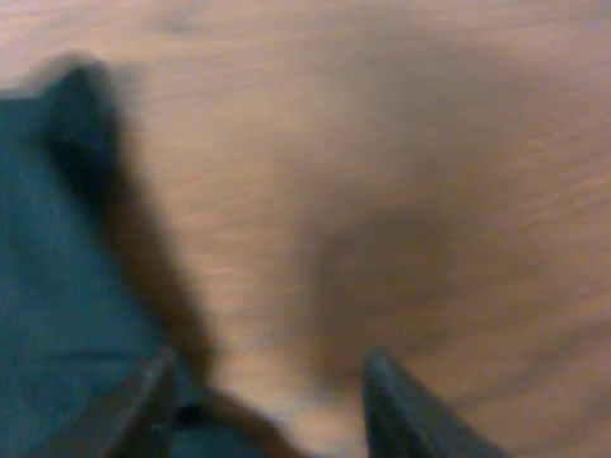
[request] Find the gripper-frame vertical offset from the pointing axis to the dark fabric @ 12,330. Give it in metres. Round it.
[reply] Down 0.05 m
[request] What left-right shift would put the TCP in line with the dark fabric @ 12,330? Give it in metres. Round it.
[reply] Left 0.12 m
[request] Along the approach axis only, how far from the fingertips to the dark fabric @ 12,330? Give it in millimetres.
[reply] 82 mm
